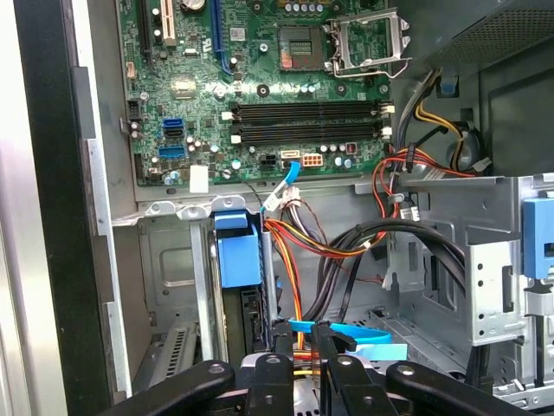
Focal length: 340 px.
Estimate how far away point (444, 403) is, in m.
0.094
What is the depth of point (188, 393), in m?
0.094
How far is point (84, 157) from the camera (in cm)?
15.6
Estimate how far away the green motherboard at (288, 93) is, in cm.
32.1
